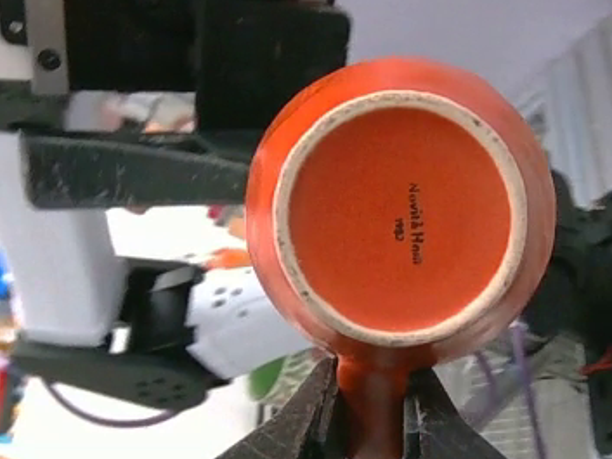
**Which is closer to the camera if you compare the surface at (x=472, y=241) and the surface at (x=248, y=146)?**
the surface at (x=472, y=241)

**Is it more than 1.2 m from the camera to the surface at (x=482, y=35)? Return a boolean.**
false

**With the surface at (x=557, y=404) as zero, what's the depth of the surface at (x=585, y=125)?**
0.092 m

**Of the two, the surface at (x=297, y=274) and the surface at (x=488, y=75), which one is farther back?**
the surface at (x=488, y=75)

**Next, the distance between the surface at (x=482, y=35) and the surface at (x=248, y=146).**
0.502 m

